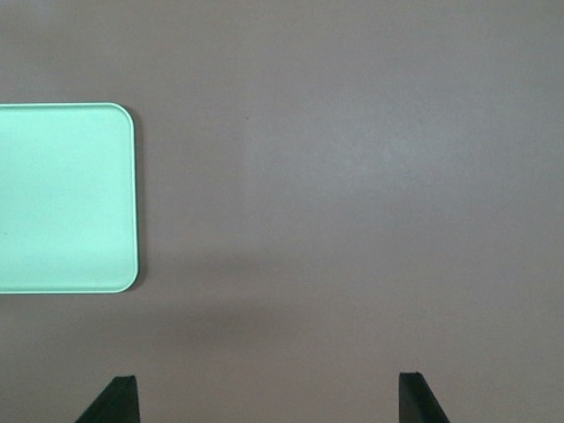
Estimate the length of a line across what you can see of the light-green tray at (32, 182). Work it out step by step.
True size ≈ 27.1 cm
Opposite edges: (31, 104), (33, 293)
Size in the image = √((33 - 31)² + (293 - 104)²) = 189 px
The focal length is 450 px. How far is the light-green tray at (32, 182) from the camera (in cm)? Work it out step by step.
Depth = focal length · true size / size in the image = 450 · 27.1 / 189 = 64.5 cm
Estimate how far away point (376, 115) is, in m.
0.623
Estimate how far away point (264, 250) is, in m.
0.636
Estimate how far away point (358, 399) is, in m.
0.648
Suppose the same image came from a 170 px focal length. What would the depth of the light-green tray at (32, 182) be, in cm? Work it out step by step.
Depth = focal length · true size / size in the image = 170 · 27.1 / 189 = 24.4 cm
